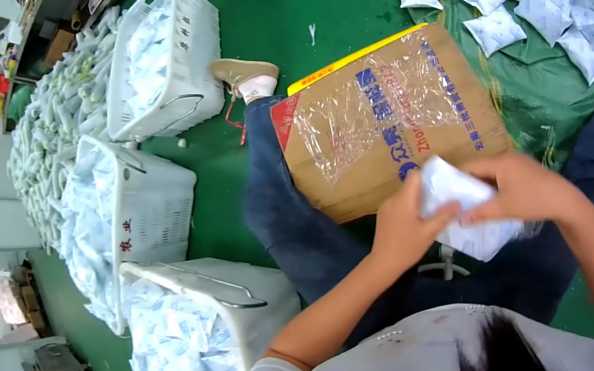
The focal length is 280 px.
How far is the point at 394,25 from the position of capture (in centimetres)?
66.1

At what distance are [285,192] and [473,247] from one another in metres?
0.36

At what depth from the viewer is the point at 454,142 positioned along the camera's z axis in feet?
1.44

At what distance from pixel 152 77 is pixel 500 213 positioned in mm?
1001

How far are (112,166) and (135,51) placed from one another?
453 mm

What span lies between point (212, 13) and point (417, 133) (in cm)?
94.5

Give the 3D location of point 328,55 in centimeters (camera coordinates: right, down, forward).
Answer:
(9.3, -39.0, 76.4)

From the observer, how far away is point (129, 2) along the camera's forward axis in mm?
1545

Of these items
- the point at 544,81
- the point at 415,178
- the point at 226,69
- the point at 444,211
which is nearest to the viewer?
the point at 444,211

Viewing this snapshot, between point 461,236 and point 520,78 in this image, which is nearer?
point 461,236

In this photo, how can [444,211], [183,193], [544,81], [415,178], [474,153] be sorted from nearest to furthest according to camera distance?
[444,211], [415,178], [474,153], [544,81], [183,193]

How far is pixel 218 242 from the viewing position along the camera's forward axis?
0.93 m

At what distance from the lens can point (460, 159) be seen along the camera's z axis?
43.2 cm

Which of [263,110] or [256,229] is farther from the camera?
[263,110]

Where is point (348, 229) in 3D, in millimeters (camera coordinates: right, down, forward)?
(98, 85, 518)

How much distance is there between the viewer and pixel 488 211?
0.25m

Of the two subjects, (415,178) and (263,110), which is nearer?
(415,178)

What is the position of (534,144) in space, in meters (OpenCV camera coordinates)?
(0.605, -0.089, 0.507)

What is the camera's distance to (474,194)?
0.889ft

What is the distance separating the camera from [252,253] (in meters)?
0.87

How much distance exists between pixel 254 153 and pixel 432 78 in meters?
0.44

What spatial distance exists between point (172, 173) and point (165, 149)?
0.30 meters

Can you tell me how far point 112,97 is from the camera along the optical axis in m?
0.88
